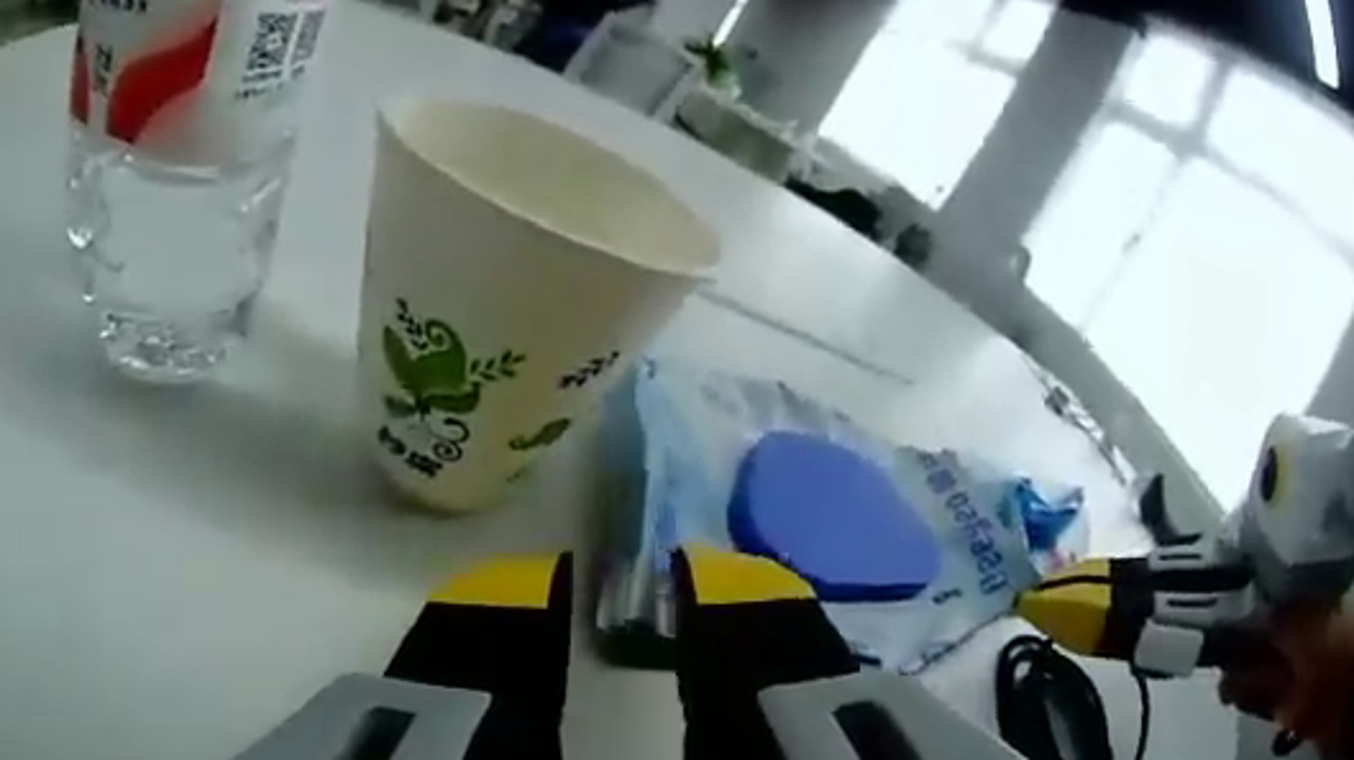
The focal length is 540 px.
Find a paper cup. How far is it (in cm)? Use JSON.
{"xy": [528, 257], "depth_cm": 8.0}
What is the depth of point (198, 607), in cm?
7.2
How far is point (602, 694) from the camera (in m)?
0.100
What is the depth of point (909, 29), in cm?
321.2
